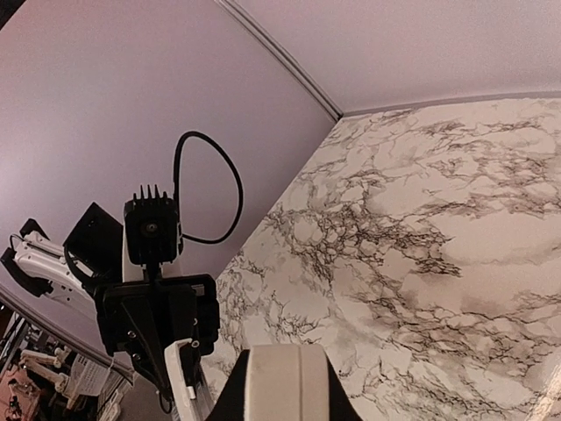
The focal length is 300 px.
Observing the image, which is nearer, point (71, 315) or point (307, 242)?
point (307, 242)

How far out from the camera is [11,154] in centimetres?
56.4

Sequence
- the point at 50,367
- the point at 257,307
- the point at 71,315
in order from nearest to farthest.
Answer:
1. the point at 257,307
2. the point at 71,315
3. the point at 50,367

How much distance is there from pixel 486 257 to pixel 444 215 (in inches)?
3.81

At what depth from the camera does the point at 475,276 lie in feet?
0.918

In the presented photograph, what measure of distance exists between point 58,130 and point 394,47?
803 millimetres

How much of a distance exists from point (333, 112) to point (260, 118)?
0.767ft

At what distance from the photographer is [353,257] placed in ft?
1.486

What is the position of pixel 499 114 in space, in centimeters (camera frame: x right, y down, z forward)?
(36.6, -15.2, 37.9)

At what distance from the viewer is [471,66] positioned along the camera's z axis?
421 mm

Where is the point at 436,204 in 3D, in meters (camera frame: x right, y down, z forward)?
(0.233, -0.005, 0.387)

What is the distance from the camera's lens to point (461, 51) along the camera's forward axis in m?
0.412

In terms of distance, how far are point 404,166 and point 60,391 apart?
1584mm

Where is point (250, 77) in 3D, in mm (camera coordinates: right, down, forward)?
(-65, -365, 790)

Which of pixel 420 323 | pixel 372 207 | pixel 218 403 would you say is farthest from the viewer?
pixel 372 207

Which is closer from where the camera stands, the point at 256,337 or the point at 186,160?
the point at 256,337

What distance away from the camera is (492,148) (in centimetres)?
35.8

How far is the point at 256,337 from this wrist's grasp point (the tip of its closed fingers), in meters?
0.441

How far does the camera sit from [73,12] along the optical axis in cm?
56.5

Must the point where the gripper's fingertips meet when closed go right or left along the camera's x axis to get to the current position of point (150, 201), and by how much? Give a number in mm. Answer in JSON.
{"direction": "left", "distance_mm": 81}

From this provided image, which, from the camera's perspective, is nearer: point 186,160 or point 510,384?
point 510,384

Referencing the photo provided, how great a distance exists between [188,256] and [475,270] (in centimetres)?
68.1

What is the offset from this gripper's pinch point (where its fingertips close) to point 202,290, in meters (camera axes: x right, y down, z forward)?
(-0.062, 0.018, 0.150)

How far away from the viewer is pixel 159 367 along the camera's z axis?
159 millimetres

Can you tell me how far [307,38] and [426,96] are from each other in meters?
0.332

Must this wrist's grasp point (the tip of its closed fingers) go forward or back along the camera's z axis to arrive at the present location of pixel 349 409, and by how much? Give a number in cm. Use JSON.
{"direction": "back", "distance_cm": 3.5}

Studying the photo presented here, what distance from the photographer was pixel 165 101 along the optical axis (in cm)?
71.1
